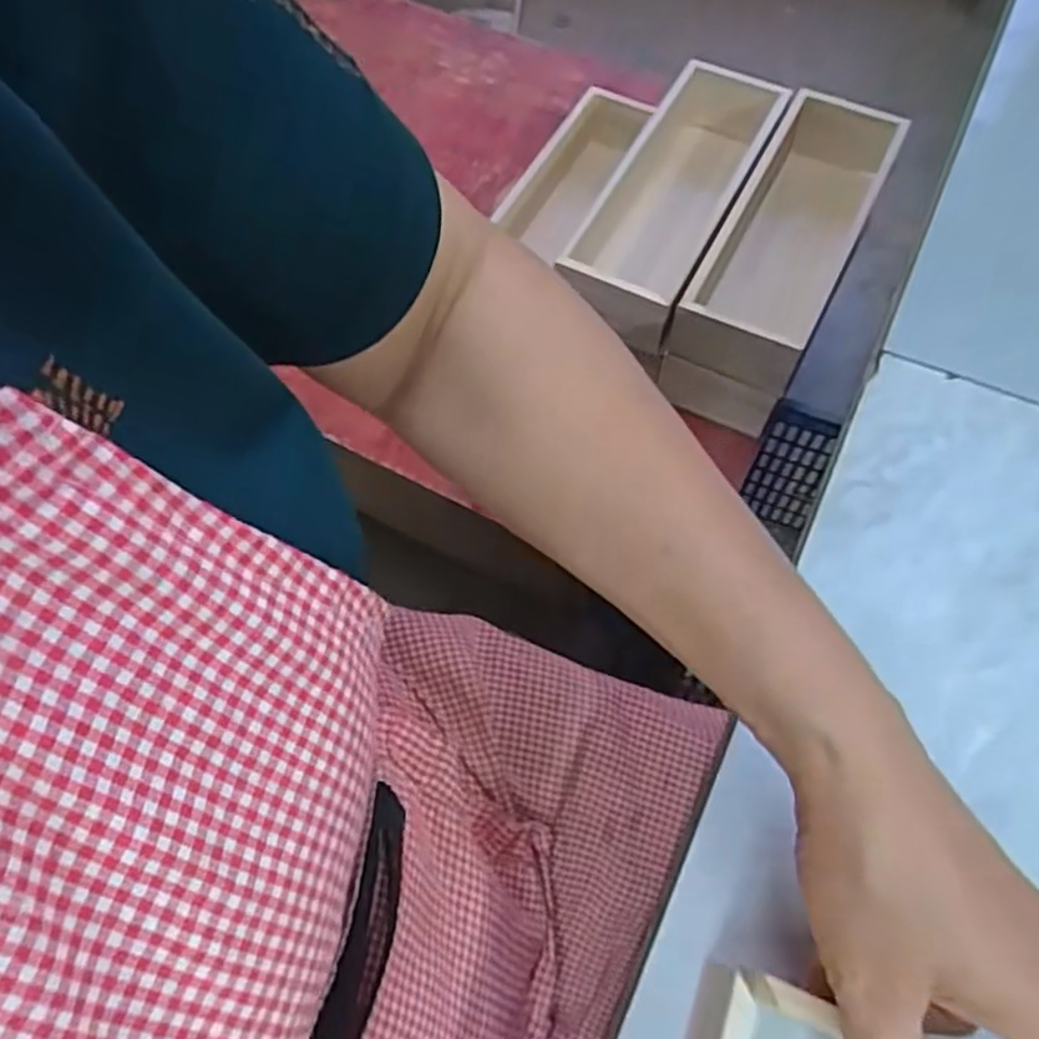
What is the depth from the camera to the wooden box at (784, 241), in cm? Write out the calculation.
Edge pixels: (852, 102), (697, 416)
Real span parallel to the image plane ≈ 30.7 cm
Span in pixels = √((852 − 697)² + (416 − 102)²) = 350 px
Focal length ≈ 780 px
Depth = focal length × real span / span in pixels = 780 × 30.7 / 350 = 68.4 cm
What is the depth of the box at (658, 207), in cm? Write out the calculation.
Edge pixels: (762, 79), (626, 344)
Real span parallel to the image plane ≈ 26.9 cm
Span in pixels = √((762 − 626)² + (344 − 79)²) = 298 px
Depth = focal length × real span / span in pixels = 780 × 26.9 / 298 = 70.4 cm
